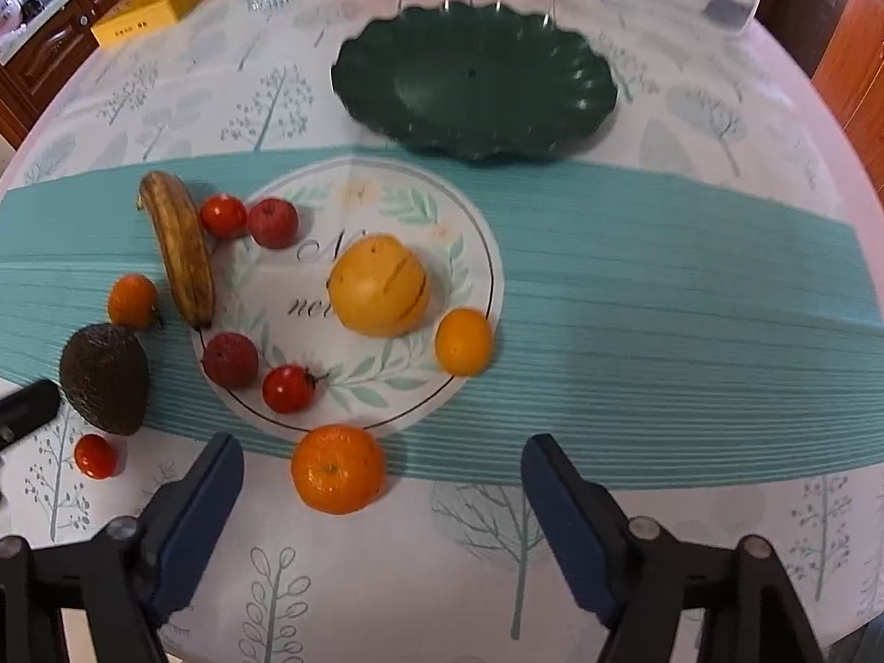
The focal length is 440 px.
direction to move the brown banana near (182, 252) to reach the orange near (338, 468), left or right: right
The dark avocado near (107, 376), compared to the orange near (338, 468), appears on the left side in the image.
If the brown banana near (182, 252) were picked up and set down at the big yellow citrus near (379, 286), it would have traveled across the image to the right.
For the orange near (338, 468) to get to the yellow box near (146, 16), it must be dragged across the image to the left.
The side of the image the empty dark green plate near (474, 80) must move toward to reach the brown banana near (182, 252) is the left.
